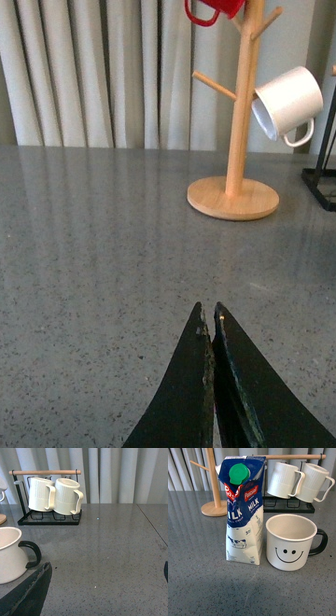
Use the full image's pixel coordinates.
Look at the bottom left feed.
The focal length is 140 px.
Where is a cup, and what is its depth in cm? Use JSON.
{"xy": [2, 554], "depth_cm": 24.7}
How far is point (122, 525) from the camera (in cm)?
50.6
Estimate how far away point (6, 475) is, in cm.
65.9
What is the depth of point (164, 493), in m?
0.733
